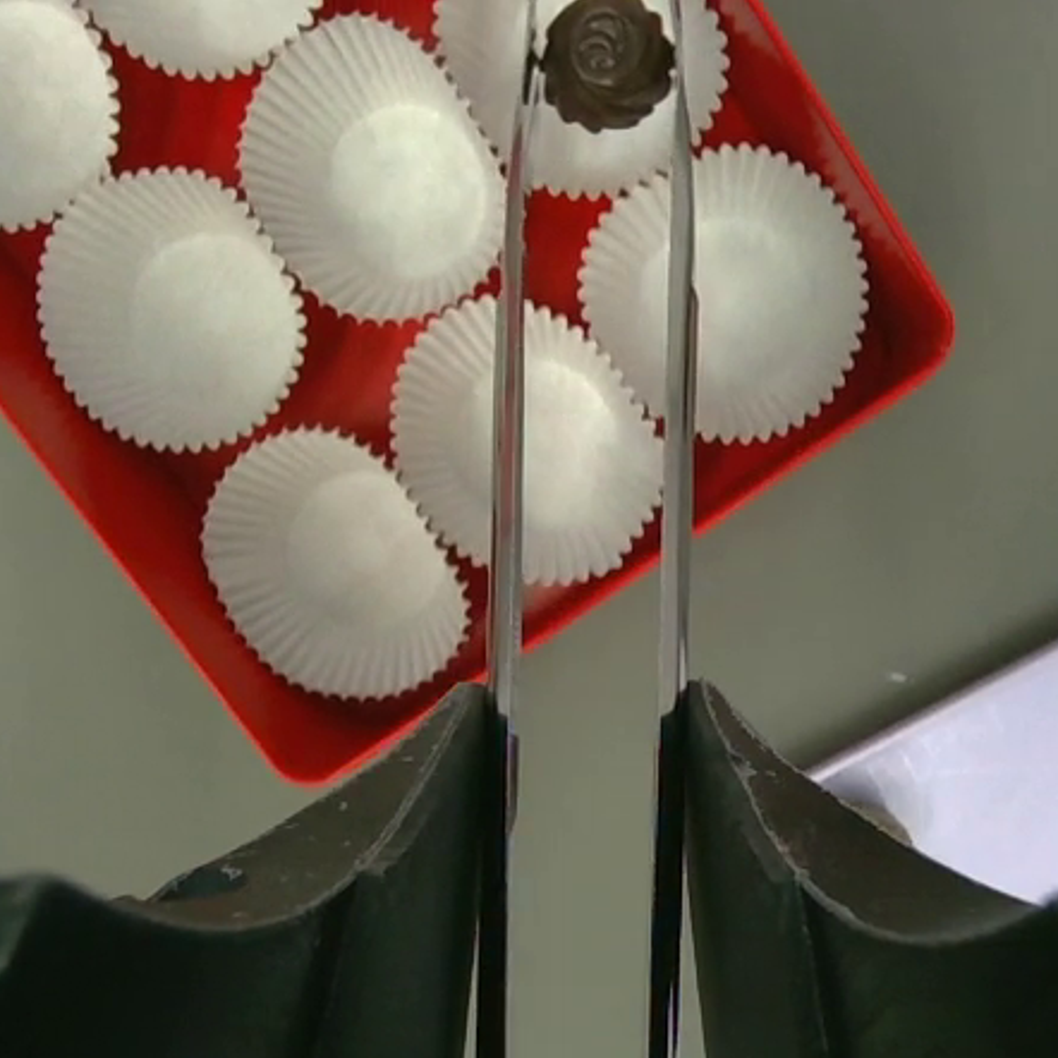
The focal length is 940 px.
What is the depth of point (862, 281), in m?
0.242
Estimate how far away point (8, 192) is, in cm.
25.1
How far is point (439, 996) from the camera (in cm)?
9.0
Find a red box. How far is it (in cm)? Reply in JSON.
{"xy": [140, 496], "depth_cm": 25.1}
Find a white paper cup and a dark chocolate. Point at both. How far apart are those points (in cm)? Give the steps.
White paper cup: pixel (374, 183), depth ≈ 24.9 cm
Dark chocolate: pixel (606, 63), depth ≈ 14.7 cm
Gap across the image ≈ 6.7 cm
Depth gap = 24.9 - 14.7 = 10.2 cm
Total distance = √(gap across the image² + depth gap²) = √(6.7² + 10.2²) = 12.2 cm
